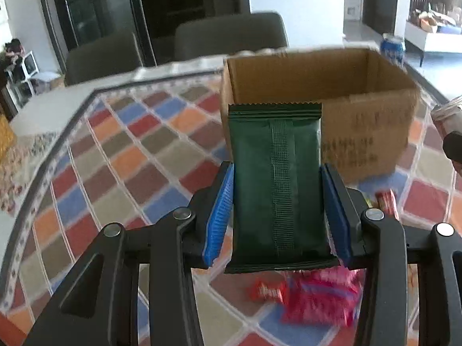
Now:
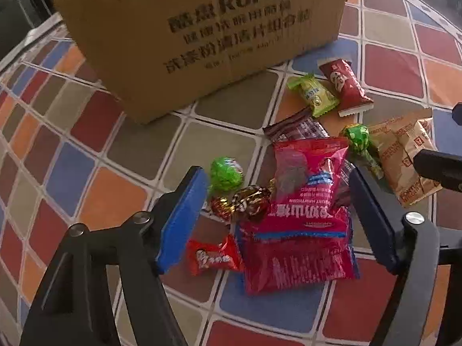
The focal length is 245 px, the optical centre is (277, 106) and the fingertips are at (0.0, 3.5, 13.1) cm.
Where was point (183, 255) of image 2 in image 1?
[248, 287]
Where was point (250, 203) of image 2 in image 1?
[306, 268]
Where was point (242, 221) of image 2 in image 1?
[296, 277]
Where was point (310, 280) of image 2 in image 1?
[324, 321]
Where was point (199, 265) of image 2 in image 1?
[259, 294]
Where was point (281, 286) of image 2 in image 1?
[305, 320]
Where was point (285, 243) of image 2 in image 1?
[318, 295]
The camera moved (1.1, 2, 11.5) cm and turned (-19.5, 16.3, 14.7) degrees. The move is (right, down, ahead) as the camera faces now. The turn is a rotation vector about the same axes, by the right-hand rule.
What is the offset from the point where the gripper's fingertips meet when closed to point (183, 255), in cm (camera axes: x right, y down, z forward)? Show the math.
Same point in image 1: (248, 287)
Lens distortion: too large to triangulate
Depth ~ 14.9 cm
Right of the camera ~ -7.0 cm
Down from the camera ~ 11.2 cm
Offset = (right, down, depth) - fingertips = (-7.0, 11.2, 14.9) - (0.0, 3.5, 13.1) = (-7.0, 7.7, 1.8) cm
If I closed now, would that point be between the fingertips? no
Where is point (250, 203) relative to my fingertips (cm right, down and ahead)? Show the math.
Same point in image 1: (306, 268)
Lens distortion: too large to triangulate
Depth ~ 15.6 cm
Right of the camera ~ -1.8 cm
Down from the camera ~ 6.5 cm
Offset = (right, down, depth) - fingertips = (-1.8, 6.5, 15.6) - (0.0, 3.5, 13.1) = (-1.8, 3.0, 2.5) cm
If I closed now, would that point be between the fingertips? no
